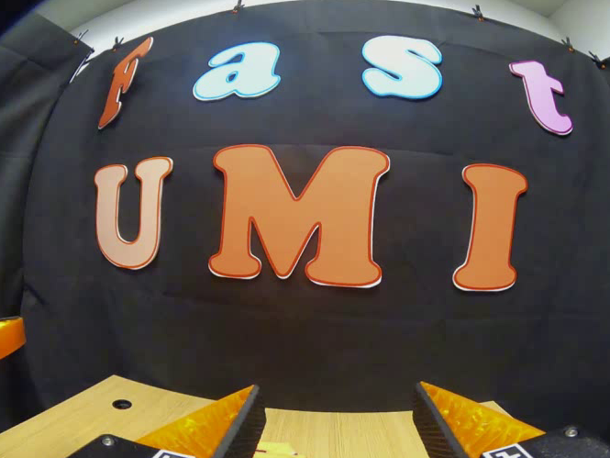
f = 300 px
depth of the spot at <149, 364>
About 635 mm
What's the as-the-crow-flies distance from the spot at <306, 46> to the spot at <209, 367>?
About 943 mm
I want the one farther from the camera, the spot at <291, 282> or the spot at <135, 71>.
The spot at <135, 71>
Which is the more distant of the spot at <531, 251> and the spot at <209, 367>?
The spot at <209, 367>
